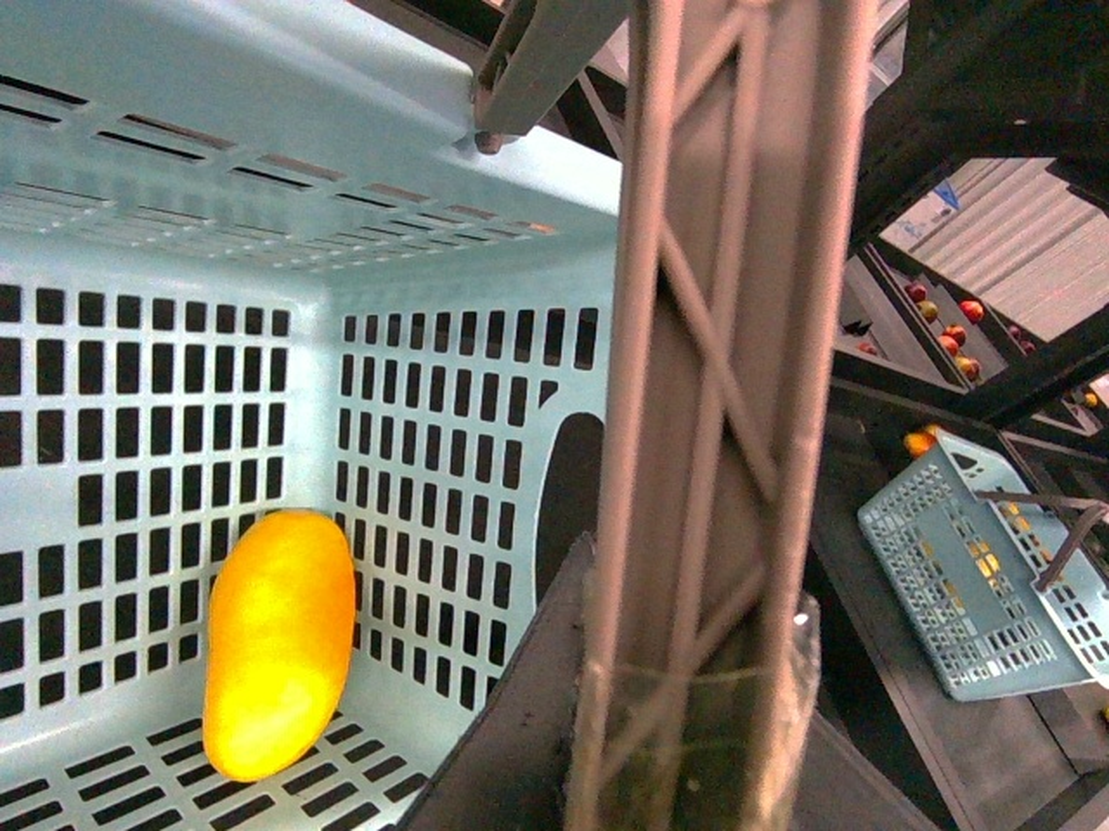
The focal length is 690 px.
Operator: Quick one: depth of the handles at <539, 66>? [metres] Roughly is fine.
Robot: Roughly 0.12 metres from the viewpoint.
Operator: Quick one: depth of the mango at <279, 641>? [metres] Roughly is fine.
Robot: Roughly 0.29 metres from the viewpoint.
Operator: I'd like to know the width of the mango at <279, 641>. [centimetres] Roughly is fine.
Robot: About 6 centimetres.
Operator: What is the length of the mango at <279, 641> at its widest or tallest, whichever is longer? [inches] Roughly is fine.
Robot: 4 inches or so.
